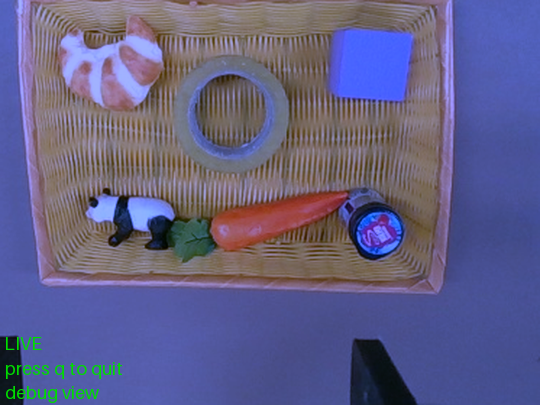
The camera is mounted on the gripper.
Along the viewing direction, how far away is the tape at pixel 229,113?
~57.5 cm
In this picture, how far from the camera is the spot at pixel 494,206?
~61.5 cm
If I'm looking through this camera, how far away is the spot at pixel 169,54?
~55.8 cm
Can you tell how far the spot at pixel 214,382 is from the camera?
~64.8 cm
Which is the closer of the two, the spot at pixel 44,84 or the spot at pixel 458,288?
the spot at pixel 44,84
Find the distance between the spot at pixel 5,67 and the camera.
~55.5 cm
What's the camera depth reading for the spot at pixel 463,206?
~61.3 cm
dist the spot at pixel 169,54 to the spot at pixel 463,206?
~34.7 cm
